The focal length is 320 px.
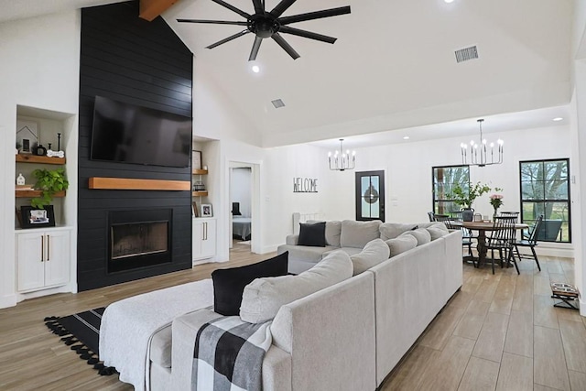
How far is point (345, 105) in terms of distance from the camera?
573cm

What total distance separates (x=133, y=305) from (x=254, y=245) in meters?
5.06

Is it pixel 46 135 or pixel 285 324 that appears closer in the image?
pixel 285 324

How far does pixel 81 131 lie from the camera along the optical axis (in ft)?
14.3

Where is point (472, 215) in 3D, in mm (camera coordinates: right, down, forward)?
(3423, 383, 6055)

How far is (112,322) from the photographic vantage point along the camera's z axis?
2.22 meters

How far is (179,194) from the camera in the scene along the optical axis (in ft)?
18.3

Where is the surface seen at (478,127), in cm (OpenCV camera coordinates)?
(380, -139, 652)

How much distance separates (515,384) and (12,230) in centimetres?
515

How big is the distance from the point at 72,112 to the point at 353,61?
4020 mm

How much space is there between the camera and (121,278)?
4.75m

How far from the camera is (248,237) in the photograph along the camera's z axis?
9.34 meters

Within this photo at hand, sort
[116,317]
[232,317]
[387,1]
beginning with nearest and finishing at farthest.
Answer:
1. [232,317]
2. [116,317]
3. [387,1]

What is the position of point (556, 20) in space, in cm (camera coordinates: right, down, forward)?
(290, -193, 351)

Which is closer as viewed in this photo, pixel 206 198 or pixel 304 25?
pixel 304 25

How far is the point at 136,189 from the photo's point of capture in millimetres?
4906

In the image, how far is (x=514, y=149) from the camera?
22.8 feet

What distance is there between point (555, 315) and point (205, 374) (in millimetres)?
3713

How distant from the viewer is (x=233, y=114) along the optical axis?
6547mm

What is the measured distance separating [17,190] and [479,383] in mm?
5214

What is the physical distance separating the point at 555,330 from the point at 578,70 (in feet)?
8.55

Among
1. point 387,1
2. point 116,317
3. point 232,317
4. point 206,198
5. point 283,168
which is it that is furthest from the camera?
point 283,168

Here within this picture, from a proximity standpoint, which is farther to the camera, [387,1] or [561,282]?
[561,282]
